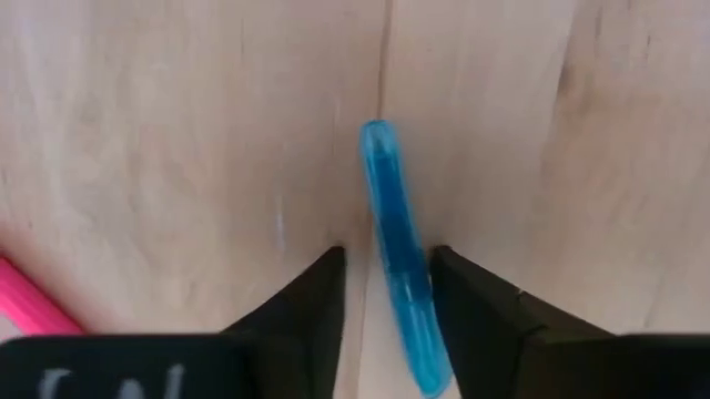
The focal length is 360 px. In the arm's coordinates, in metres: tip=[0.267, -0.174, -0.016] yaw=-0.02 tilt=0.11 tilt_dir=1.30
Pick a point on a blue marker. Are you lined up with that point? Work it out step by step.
Blue marker: pixel (394, 239)
Going straight down, the gripper lands at: (390, 265)
Offset right in the image ≈ -0.001 m
Offset up in the image ≈ 0.011 m
Image right, in the arm's axes = (cos(yaw), sin(yaw)) = (cos(-0.02), sin(-0.02)) = (1.000, -0.020)
Image up, in the arm's axes = (-sin(yaw), cos(yaw)) = (0.020, 1.000)
Move = offset right × image right + offset up × image up = -0.001 × (1.000, -0.020) + 0.011 × (0.020, 1.000) = (-0.001, 0.011) m
Goal = tip + move = (0.267, -0.174) + (-0.001, 0.011) = (0.266, -0.163) m
Distance to move = √((-0.001)² + 0.011²) = 0.011 m
Lined up (within 0.02 m)? 0.011 < 0.02, so yes
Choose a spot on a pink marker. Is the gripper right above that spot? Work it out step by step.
Pink marker: pixel (33, 305)
Going straight down, the gripper lands at: (390, 265)
Offset right in the image ≈ -0.104 m
Offset up in the image ≈ -0.008 m
Image right, in the arm's axes = (cos(yaw), sin(yaw)) = (cos(-0.02), sin(-0.02)) = (1.000, -0.020)
Image up, in the arm's axes = (-sin(yaw), cos(yaw)) = (0.020, 1.000)
Move = offset right × image right + offset up × image up = -0.104 × (1.000, -0.020) + (-0.008) × (0.020, 1.000) = (-0.104, -0.006) m
Goal = tip + move = (0.267, -0.174) + (-0.104, -0.006) = (0.163, -0.180) m
Distance to move = √((-0.104)² + (-0.006)²) = 0.104 m
Lined up (within 0.02 m)? 0.104 ≥ 0.02, so no
